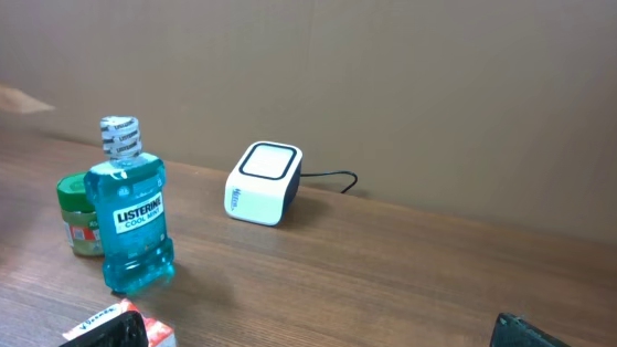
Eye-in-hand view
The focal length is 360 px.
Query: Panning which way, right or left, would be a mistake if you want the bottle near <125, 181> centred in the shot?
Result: right
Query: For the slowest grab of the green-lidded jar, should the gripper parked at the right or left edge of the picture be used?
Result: right
